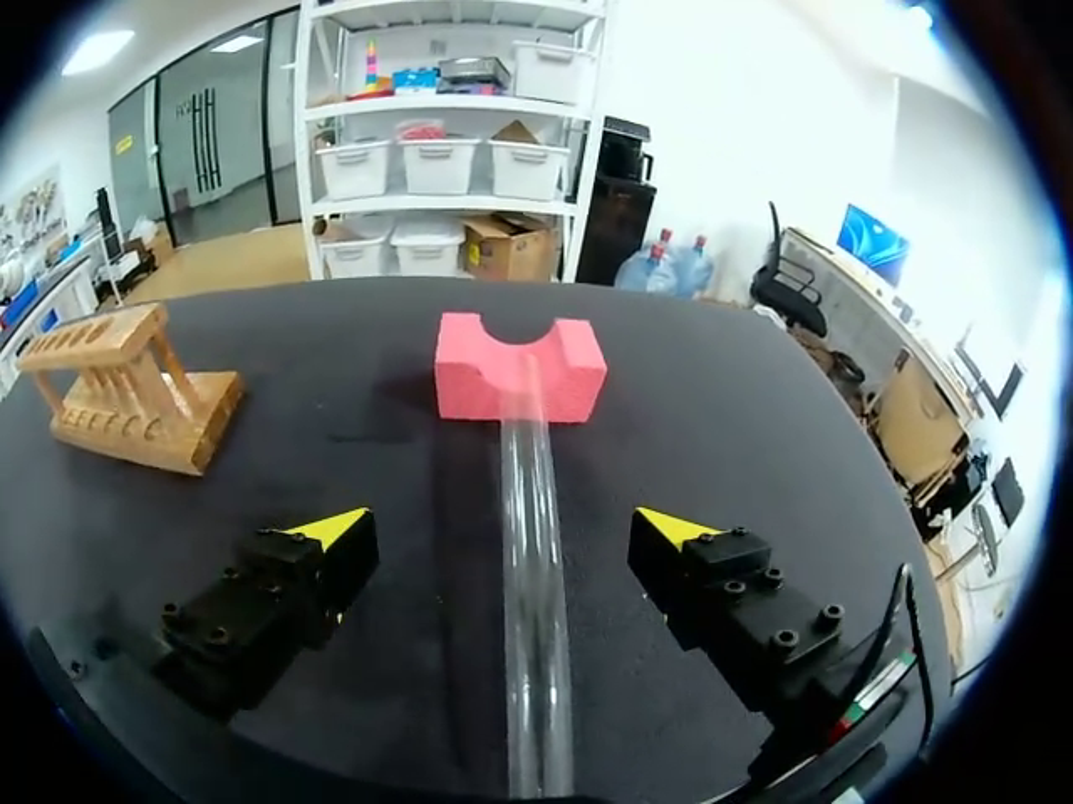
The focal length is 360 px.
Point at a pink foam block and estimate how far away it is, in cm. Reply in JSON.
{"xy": [478, 369], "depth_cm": 16.0}
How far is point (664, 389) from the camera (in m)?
0.220
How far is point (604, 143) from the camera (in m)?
1.355
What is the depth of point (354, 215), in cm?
148.0
